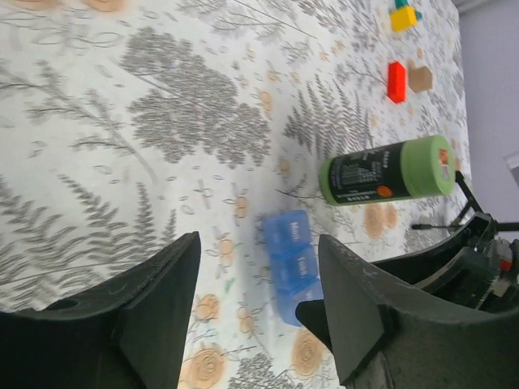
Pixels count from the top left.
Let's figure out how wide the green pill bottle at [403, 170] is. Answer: 4.6 cm
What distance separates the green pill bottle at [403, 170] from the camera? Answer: 27.9 cm
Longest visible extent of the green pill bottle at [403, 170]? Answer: 11.5 cm
